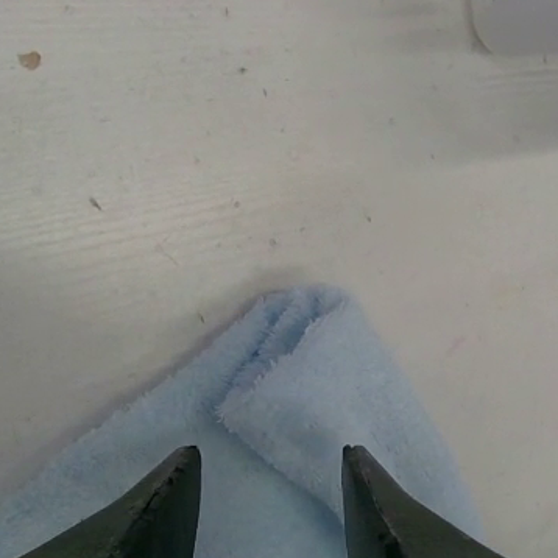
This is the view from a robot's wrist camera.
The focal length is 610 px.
the blue towel at pixel (x=298, y=382) forward distance from tips along the tool axis: 3 inches.
